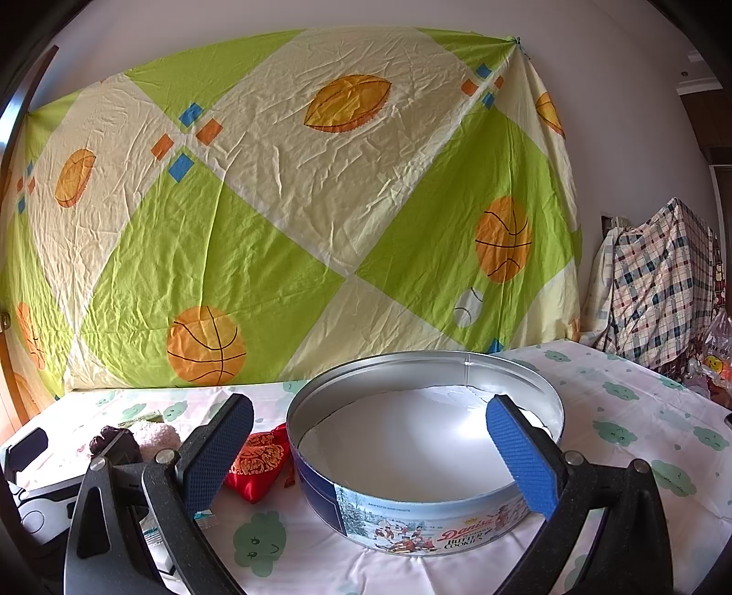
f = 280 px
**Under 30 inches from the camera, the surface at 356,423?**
yes

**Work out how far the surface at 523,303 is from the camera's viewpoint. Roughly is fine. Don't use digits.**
twenty inches

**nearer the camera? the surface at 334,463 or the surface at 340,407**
the surface at 334,463

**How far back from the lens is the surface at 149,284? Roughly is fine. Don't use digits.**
fourteen inches

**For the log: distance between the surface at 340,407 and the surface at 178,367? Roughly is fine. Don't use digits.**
twelve inches

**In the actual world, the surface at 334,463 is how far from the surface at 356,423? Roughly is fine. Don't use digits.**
three inches

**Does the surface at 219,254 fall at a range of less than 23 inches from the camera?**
yes

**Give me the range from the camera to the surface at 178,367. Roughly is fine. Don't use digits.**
sixteen inches

